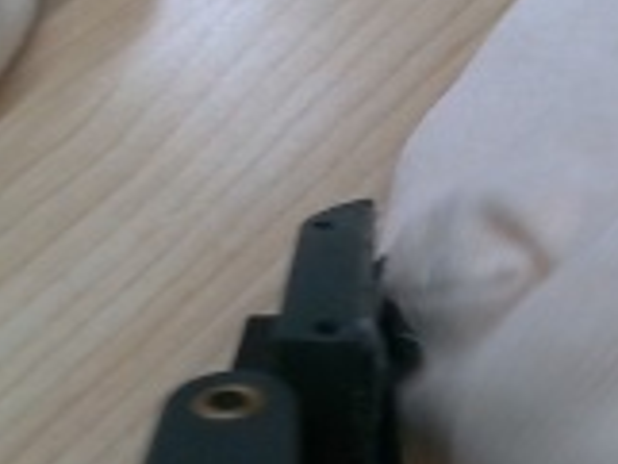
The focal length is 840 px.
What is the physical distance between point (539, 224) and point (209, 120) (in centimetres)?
8.1

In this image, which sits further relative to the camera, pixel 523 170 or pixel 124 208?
pixel 124 208

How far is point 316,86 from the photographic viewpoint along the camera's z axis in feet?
0.48

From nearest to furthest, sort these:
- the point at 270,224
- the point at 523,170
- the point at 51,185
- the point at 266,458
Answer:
the point at 266,458
the point at 523,170
the point at 270,224
the point at 51,185

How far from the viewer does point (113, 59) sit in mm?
169

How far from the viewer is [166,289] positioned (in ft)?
0.44

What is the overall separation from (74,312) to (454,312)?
0.07 m

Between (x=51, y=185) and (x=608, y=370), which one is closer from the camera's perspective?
(x=608, y=370)

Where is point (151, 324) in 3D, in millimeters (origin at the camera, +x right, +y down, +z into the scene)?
(-24, 14, 132)

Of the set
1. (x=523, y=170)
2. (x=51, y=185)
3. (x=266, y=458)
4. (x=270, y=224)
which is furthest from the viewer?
(x=51, y=185)

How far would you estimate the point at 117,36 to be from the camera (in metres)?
0.17

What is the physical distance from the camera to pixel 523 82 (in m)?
0.10

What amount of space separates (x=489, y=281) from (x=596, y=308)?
0.01 meters

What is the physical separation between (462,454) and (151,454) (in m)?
0.03

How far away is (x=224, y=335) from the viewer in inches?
4.99

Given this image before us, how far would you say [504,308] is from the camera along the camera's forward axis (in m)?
0.08

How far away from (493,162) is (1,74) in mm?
122

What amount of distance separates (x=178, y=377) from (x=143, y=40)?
0.07m

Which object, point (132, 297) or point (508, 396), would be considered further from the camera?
point (132, 297)

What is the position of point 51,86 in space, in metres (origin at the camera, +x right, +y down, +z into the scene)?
(-0.050, -0.029, 0.171)

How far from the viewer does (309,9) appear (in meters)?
0.16

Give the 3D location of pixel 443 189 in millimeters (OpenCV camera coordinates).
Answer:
(16, -5, 95)

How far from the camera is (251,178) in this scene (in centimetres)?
14.1
